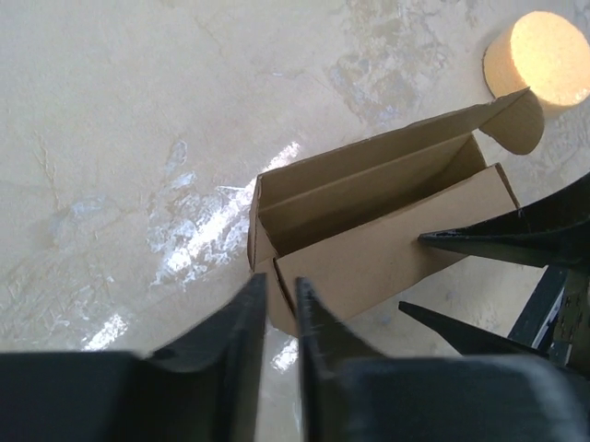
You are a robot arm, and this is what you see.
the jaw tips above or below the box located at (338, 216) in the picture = Below.
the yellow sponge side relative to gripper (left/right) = Right.
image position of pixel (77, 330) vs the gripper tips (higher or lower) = Lower.
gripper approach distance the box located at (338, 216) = 4 in.
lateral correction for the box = Right.
